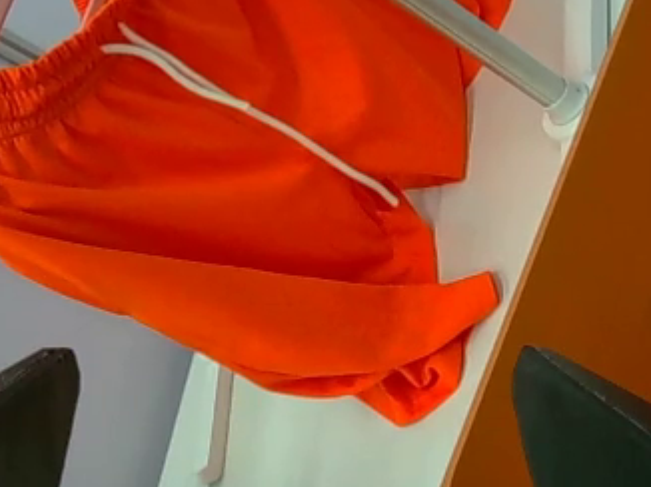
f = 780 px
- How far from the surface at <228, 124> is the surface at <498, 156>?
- approx. 23.9 cm
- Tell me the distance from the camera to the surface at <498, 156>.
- approx. 67.8 cm
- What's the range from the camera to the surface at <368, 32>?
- approx. 66.0 cm
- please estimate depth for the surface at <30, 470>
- approx. 12.2 cm
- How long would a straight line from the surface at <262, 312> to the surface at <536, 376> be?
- approx. 42.7 cm
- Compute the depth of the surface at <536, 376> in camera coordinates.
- approx. 14.1 cm
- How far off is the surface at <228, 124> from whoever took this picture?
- approx. 58.8 cm
